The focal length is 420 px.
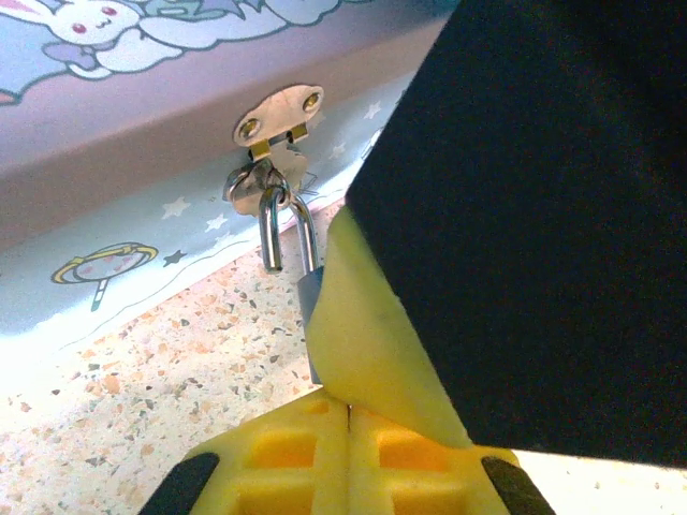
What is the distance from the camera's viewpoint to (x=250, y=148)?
85 mm

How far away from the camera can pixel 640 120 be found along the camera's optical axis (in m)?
0.04

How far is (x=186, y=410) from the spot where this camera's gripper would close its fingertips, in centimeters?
5.0

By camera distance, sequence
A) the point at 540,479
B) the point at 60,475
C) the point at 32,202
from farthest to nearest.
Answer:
the point at 540,479, the point at 60,475, the point at 32,202

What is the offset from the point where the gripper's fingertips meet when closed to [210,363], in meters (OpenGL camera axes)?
(-0.040, 0.003, -0.028)

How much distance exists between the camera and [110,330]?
0.388ft

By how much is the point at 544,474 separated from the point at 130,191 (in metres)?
0.14

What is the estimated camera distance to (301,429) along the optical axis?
0.07 m

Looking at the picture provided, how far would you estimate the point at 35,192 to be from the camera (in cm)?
6.1

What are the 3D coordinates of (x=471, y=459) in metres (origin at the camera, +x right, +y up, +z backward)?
(0.019, -0.030, -0.062)

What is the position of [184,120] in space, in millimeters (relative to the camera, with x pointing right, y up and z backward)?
(-26, 23, -69)

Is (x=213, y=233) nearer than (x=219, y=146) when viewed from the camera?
No

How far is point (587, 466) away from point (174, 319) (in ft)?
0.46

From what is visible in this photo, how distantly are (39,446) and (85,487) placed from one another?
0.02 meters

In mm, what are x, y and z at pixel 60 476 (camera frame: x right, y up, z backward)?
(-69, -54, -101)

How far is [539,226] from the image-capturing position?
43 millimetres

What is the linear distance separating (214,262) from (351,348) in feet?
0.23

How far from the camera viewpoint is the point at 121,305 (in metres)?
0.11

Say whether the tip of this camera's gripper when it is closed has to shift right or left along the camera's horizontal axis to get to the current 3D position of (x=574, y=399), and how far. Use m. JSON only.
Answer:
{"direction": "right", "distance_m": 0.022}

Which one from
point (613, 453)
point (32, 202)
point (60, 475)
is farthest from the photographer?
point (60, 475)

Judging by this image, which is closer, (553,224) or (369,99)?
(553,224)

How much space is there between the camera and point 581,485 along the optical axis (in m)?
0.13

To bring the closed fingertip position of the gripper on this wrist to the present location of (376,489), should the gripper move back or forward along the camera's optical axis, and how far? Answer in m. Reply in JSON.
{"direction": "back", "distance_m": 0.038}

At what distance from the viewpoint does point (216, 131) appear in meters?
0.07

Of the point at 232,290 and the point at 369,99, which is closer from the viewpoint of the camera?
the point at 369,99

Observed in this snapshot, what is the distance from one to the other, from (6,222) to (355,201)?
52 mm
